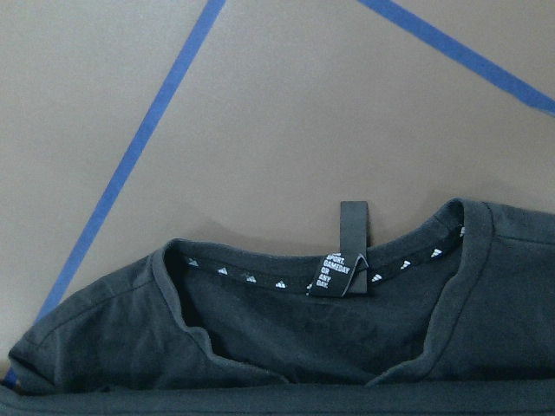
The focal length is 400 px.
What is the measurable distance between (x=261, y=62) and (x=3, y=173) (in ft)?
0.656

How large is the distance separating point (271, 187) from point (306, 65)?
0.078 meters

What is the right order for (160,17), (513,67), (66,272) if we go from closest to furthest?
1. (513,67)
2. (160,17)
3. (66,272)

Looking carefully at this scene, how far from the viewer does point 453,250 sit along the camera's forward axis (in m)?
0.238

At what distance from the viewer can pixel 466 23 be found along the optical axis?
228 millimetres

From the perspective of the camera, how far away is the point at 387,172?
244 millimetres

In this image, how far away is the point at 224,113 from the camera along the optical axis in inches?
10.10

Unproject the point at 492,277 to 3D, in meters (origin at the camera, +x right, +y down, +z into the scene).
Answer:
(0.124, 0.041, 0.232)

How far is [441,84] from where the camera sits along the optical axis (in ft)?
0.766

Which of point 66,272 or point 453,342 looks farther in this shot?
point 66,272

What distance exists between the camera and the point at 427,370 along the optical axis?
238 mm

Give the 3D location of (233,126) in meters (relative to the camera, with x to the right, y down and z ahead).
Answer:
(-0.029, -0.052, 0.257)

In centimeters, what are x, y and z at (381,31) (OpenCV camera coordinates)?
(6.0, -10.3, 23.6)

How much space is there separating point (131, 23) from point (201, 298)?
7.30 inches

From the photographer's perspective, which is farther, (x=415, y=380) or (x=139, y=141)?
(x=139, y=141)

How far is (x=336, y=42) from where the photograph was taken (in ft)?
0.791

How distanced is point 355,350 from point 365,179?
0.352ft

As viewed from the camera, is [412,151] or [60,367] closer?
[412,151]

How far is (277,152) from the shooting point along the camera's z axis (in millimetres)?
254

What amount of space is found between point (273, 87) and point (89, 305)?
0.195 metres

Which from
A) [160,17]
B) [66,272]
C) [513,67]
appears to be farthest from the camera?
[66,272]

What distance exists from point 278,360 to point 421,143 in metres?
0.162

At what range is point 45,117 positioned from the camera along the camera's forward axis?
0.907ft
